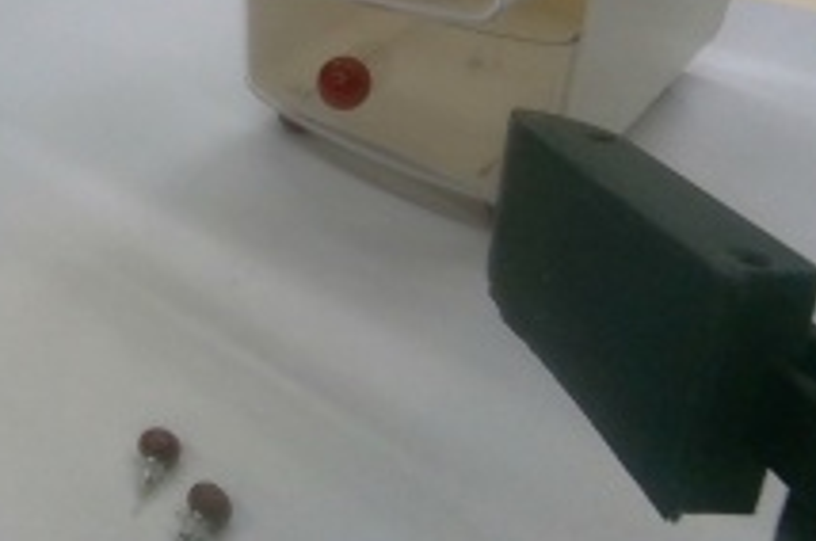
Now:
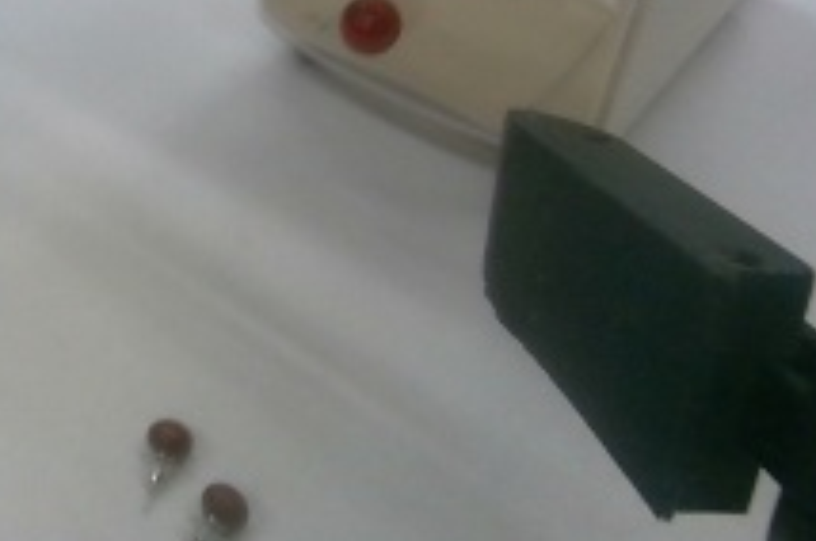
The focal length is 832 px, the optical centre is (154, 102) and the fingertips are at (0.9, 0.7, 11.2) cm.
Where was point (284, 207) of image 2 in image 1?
[270, 253]
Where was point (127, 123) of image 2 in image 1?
[126, 183]
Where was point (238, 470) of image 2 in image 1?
[224, 473]
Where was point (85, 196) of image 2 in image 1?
[85, 243]
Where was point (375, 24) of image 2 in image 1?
[348, 82]
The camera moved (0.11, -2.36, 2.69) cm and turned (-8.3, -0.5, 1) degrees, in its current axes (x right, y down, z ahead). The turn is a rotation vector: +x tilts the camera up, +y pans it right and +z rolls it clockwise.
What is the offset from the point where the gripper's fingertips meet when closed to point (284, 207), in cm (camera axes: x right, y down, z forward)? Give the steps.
Match in image 1: (270, 253)
Lens distortion: small
With the camera's turn undone = (270, 253) rotated by (8.3, 0.5, -1) degrees = (277, 129)
Disparity in y = 129 - 207 = -78 px
Pixels from centre = 129 - 102 = 27 px
Depth = (focal length × move down - pixels from centre × move ahead) / disparity = (832 × (-2.36) - 27 × 2.69) / (-78) = (-1963.52 - 72.63) / (-78) = -2036.15 / (-78) = 26.1 cm
Right of the camera = (x - centre x) × depth / focal length = (284 - 154) × 26.1 / 832 = 4.1 cm
Down from the camera = (y - centre y) × depth / focal length = (207 - 102) × 26.1 / 832 = 3.3 cm
Offset = (right, down, depth) - fingertips = (4.1, 3.3, 26.1) - (0.9, 0.7, 11.2) = (3.2, 2.6, 14.9) cm
Is that point where the fingertips would close? no
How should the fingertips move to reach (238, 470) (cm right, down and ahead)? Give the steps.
Match in image 1: (224, 473)
Lens distortion: small
With the camera's turn undone = (224, 473) rotated by (8.3, 0.5, -1) degrees = (233, 335)
Disparity in y = 335 - 470 = -135 px
Pixels from centre = 335 - 102 = 233 px
Depth = (focal length × move down - pixels from centre × move ahead) / disparity = (832 × (-2.36) - 233 × 2.69) / (-135) = (-1963.52 - 626.77) / (-135) = -2590.29 / (-135) = 19.2 cm
Right of the camera = (x - centre x) × depth / focal length = (238 - 154) × 19.2 / 832 = 1.9 cm
Down from the camera = (y - centre y) × depth / focal length = (470 - 102) × 19.2 / 832 = 8.5 cm
Offset = (right, down, depth) - fingertips = (1.9, 8.5, 19.2) - (0.9, 0.7, 11.2) = (1.0, 7.8, 8.0) cm
Is that point where the fingertips would close? no
